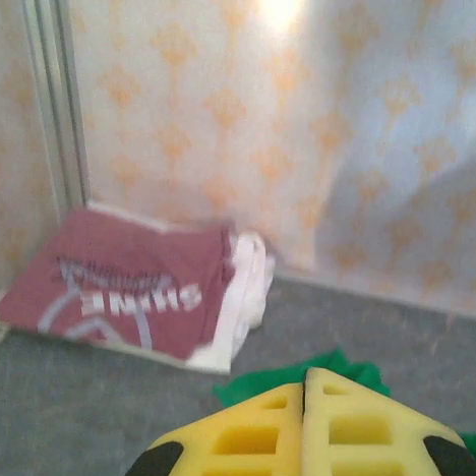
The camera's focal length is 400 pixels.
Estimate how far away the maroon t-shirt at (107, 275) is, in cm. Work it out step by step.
Real size ≈ 23.6 cm
Edges: (30, 261), (221, 296)
Apparent size = √((221 − 30)² + (296 − 261)²) = 194 px
Distance from the camera = focal length × real size / apparent size = 400 × 23.6 / 194 = 48.7 cm
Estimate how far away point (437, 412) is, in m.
0.466
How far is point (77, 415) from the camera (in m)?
0.387
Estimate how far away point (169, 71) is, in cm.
50.9
